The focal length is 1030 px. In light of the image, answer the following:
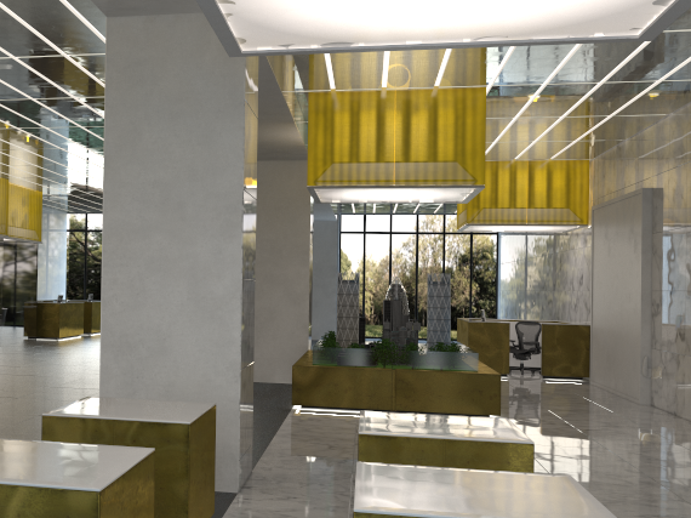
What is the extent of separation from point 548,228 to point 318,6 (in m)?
25.5

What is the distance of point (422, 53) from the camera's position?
1664cm

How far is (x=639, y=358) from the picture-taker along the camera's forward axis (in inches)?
949

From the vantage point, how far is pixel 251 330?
12.6 metres

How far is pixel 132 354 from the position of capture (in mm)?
11576

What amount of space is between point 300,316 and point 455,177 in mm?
7149

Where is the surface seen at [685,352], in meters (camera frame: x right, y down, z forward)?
(6.11, 1.75, 21.60)

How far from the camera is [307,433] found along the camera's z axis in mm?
16639

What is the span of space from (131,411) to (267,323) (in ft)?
53.8

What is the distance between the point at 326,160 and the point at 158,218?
818cm

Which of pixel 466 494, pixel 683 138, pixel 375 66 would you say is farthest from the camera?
pixel 683 138

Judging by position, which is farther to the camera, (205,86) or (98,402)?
(205,86)

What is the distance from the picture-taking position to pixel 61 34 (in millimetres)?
14548

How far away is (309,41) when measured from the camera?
8.07 metres

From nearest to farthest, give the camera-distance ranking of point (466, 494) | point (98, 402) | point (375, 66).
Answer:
point (466, 494)
point (98, 402)
point (375, 66)

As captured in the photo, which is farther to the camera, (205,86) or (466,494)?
(205,86)

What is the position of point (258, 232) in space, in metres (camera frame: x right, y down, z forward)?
(-2.08, -0.65, 25.41)

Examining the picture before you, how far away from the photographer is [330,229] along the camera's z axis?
4785 cm

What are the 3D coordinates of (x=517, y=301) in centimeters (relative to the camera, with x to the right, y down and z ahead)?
(653, 170, 4437)

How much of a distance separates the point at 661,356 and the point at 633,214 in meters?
3.39

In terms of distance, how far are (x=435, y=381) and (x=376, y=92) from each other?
17.5 ft

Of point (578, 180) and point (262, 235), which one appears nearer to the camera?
point (262, 235)

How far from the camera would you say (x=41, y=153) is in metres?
27.7
